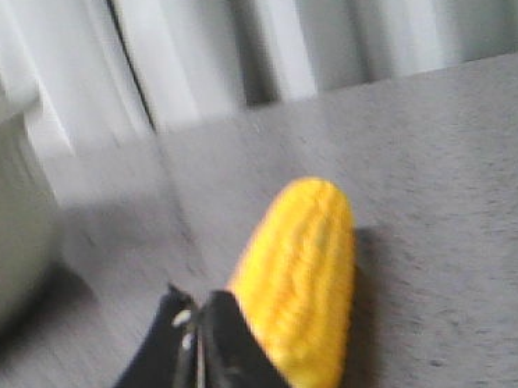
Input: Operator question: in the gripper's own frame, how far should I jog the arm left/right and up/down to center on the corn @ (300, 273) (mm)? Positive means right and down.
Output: [41, 65]
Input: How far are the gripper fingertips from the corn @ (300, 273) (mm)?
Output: 153
